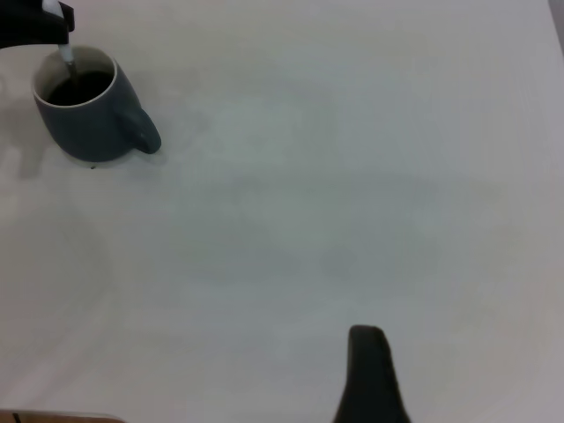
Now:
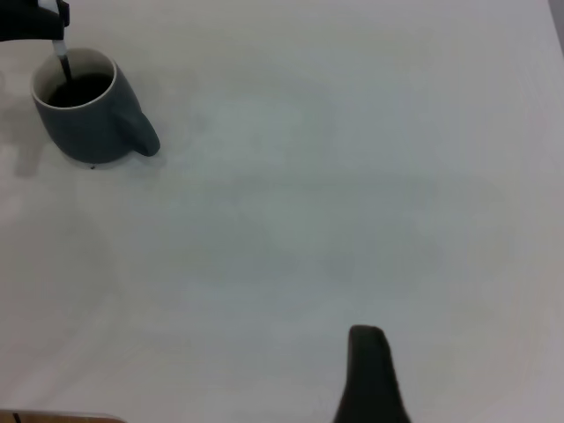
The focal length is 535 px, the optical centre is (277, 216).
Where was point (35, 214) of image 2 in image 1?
[35, 213]
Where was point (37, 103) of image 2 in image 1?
[38, 102]
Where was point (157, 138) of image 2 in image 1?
[158, 136]
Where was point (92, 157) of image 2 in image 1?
[93, 155]
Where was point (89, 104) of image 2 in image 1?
[90, 102]
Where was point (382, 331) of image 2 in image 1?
[382, 331]
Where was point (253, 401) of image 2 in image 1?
[253, 401]
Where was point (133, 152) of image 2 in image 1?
[134, 149]
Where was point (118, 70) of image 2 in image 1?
[118, 68]
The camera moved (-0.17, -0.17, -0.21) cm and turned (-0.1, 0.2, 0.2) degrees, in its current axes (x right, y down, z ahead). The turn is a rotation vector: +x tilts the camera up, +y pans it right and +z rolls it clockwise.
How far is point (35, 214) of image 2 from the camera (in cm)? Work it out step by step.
Same point in image 1: (35, 213)
Lens distortion: small
With the camera's turn undone = (35, 213) rotated by (0.1, -0.2, -0.2) degrees = (33, 213)
Shift in x = 33 - 35 = -2 px, too small to triangulate
Estimated depth ≈ 54.0 cm
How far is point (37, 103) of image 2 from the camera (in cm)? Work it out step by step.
Same point in image 1: (38, 102)
Lens distortion: small
With the camera's turn undone = (38, 102) rotated by (0.1, -0.2, -0.2) degrees = (35, 102)
Shift in x = 35 - 37 = -2 px, too small to triangulate
Estimated depth ≈ 50.9 cm
